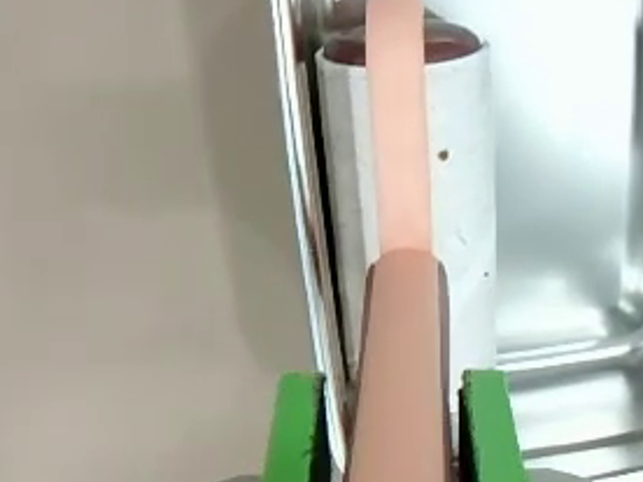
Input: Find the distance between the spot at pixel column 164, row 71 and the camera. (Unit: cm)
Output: 23.7 cm.
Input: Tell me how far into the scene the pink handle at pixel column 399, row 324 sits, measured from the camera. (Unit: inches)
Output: 6.2 in.
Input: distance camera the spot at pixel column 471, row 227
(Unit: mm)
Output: 210 mm.
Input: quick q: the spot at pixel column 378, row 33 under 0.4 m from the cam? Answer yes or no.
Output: Yes.
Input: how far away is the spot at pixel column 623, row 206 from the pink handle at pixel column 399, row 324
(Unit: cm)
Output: 12.9 cm.
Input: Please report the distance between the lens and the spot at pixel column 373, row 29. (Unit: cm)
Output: 17.8 cm.
